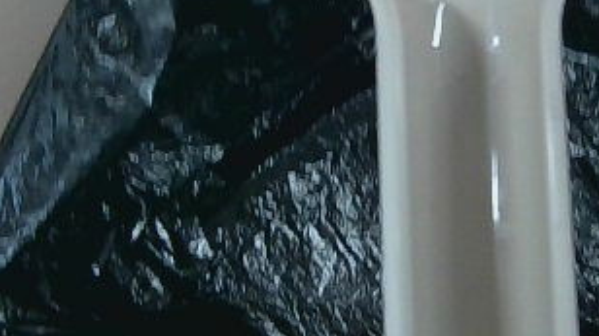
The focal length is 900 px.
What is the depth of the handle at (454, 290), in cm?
14.4
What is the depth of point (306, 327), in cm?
38.4
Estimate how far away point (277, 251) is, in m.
0.38
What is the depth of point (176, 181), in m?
0.38
